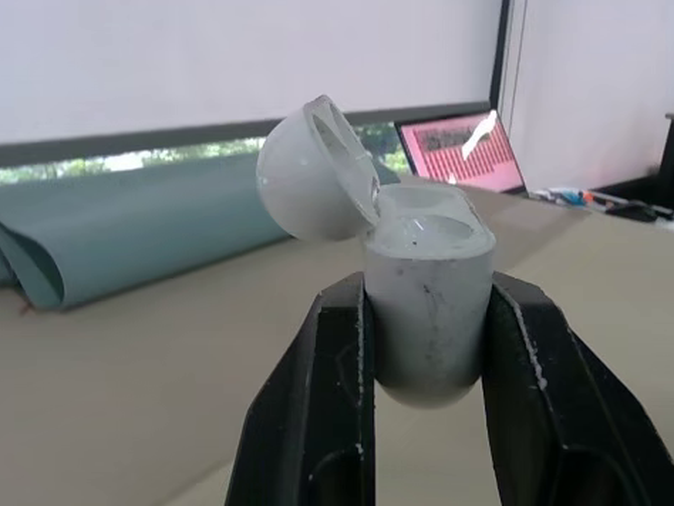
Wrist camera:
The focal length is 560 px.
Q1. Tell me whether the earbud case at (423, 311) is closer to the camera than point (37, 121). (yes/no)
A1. Yes

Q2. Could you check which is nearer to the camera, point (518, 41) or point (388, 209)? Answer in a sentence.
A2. Of point (518, 41) and point (388, 209), the one in front from the camera's view is point (388, 209).

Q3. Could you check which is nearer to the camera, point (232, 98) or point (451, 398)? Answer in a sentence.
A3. Out of point (232, 98) and point (451, 398), closest to the camera is point (451, 398).

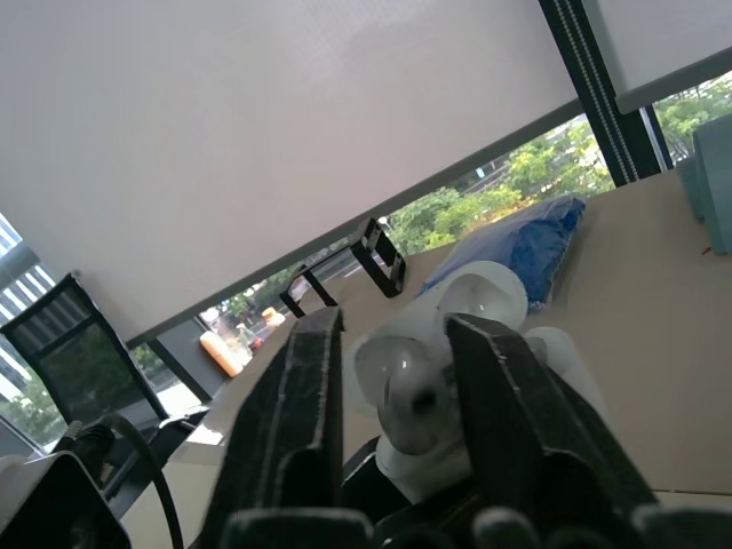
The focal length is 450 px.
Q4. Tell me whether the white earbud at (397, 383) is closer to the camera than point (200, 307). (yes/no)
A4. Yes

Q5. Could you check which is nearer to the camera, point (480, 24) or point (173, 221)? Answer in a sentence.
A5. Of point (480, 24) and point (173, 221), the one in front from the camera's view is point (480, 24).

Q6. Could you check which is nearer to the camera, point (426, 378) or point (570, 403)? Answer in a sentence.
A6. Out of point (426, 378) and point (570, 403), closest to the camera is point (570, 403).

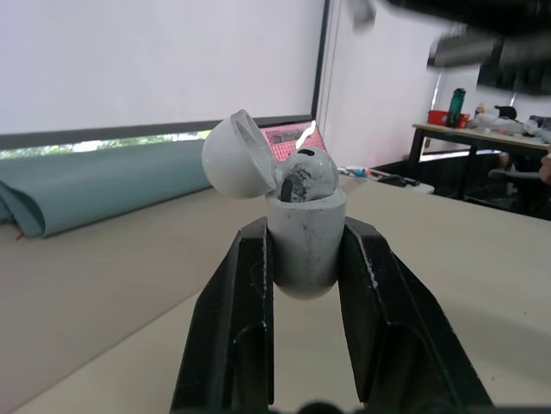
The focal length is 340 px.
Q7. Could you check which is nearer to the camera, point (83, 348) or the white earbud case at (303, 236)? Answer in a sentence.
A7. Of point (83, 348) and the white earbud case at (303, 236), the one in front from the camera's view is the white earbud case at (303, 236).

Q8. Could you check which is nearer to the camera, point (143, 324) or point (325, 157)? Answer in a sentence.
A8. Out of point (143, 324) and point (325, 157), closest to the camera is point (325, 157).

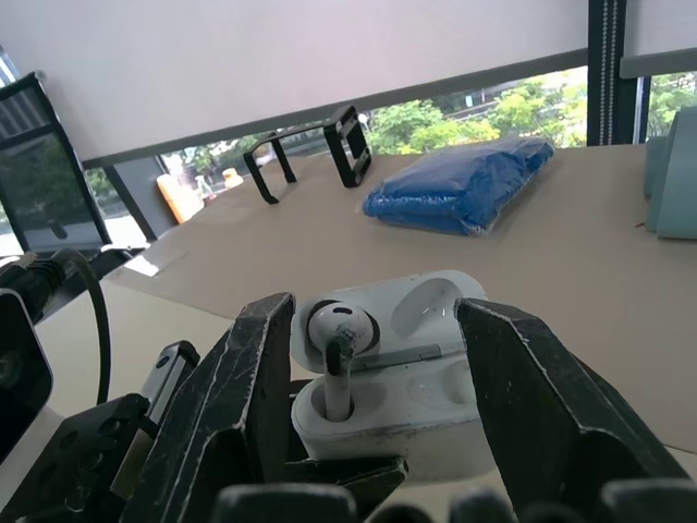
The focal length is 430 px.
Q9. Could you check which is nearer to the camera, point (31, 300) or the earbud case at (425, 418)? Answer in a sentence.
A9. Of point (31, 300) and the earbud case at (425, 418), the one in front from the camera's view is the earbud case at (425, 418).

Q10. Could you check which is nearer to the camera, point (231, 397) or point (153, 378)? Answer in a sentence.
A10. Out of point (231, 397) and point (153, 378), closest to the camera is point (231, 397).

